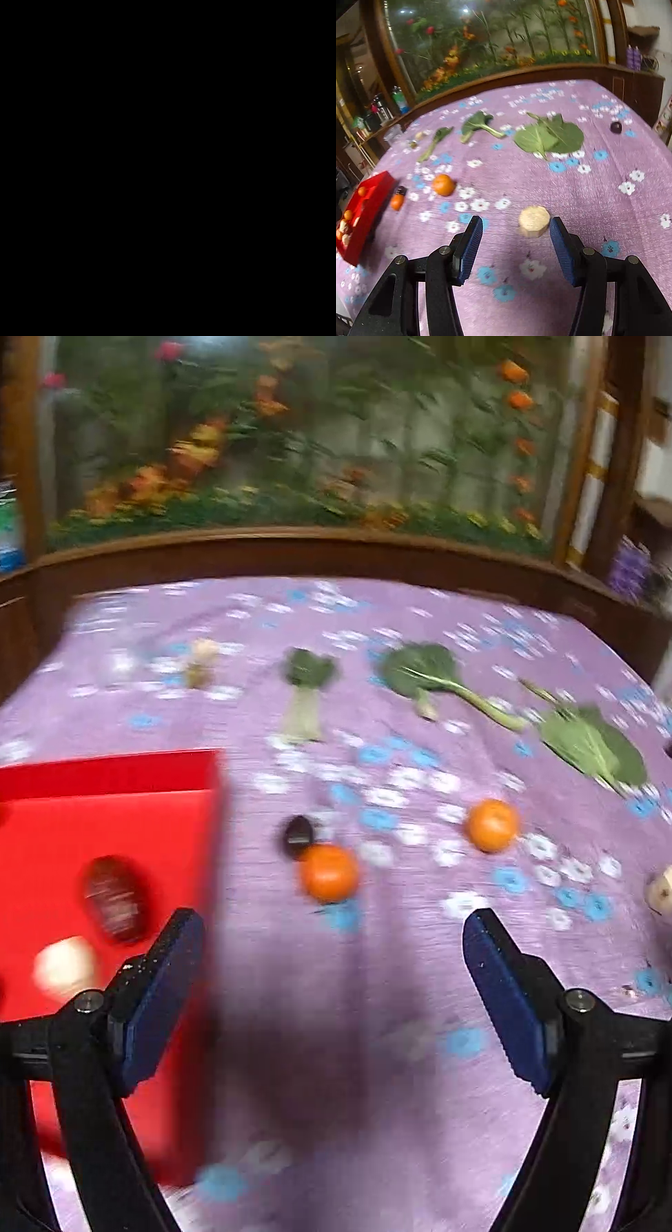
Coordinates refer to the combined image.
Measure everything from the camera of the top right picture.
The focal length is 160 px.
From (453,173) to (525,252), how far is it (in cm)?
19.9

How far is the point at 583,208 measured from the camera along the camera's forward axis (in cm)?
17.2

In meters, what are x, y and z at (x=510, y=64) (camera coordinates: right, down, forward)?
(0.038, -0.855, 1.103)

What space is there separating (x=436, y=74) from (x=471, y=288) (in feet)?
5.035

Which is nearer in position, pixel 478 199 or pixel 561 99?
pixel 478 199

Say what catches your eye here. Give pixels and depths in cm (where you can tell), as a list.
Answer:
- pale round chunk (534, 219): 15.9 cm
- dark plum (616, 127): 24.4 cm
- clear cup (393, 131)
- flowered tablecloth (595, 193): 18.1 cm

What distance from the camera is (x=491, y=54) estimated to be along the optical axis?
1073mm

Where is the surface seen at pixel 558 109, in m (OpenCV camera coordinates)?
(0.140, -0.156, 0.379)

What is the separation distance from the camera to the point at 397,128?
0.453m

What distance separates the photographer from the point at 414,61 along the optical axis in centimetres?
107.2

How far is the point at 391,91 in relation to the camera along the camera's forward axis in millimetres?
1196

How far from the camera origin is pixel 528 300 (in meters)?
0.114

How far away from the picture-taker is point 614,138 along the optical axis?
0.243 metres

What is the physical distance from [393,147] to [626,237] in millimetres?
749

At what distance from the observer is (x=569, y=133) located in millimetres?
284

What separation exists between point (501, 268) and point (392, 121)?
69.73 inches

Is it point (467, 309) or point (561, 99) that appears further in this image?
point (561, 99)

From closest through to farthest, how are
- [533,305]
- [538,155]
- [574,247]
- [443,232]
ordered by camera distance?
1. [574,247]
2. [533,305]
3. [443,232]
4. [538,155]
